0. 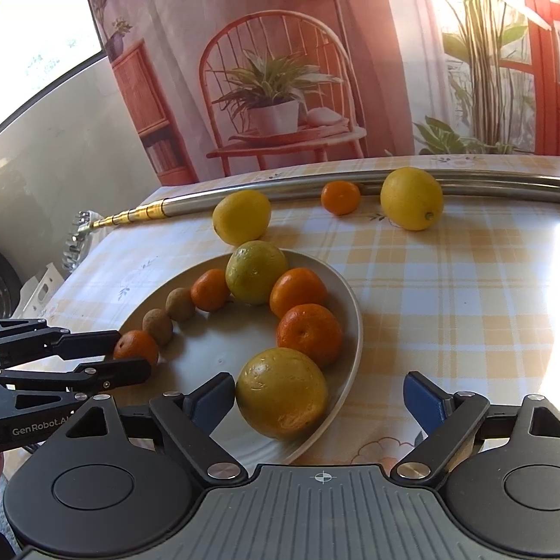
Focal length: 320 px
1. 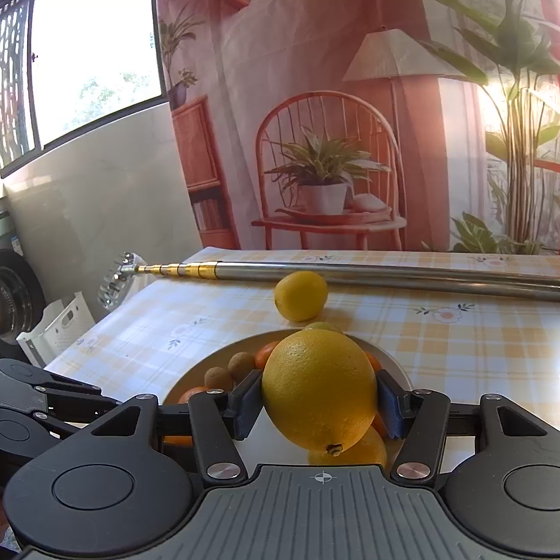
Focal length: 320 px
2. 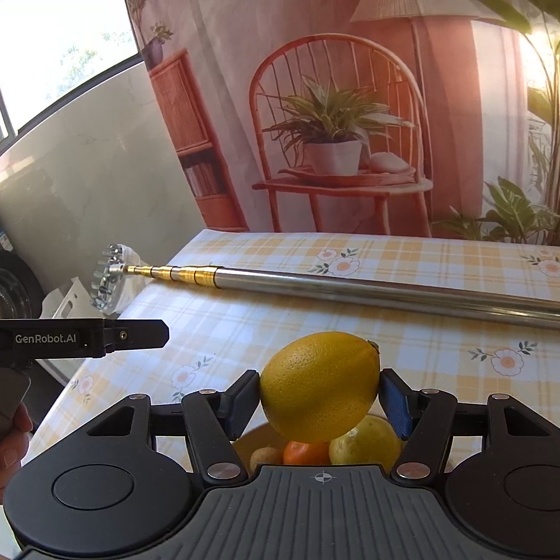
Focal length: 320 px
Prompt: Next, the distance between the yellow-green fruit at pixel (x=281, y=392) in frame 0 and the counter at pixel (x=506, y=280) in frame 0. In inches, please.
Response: roughly 7.1 inches

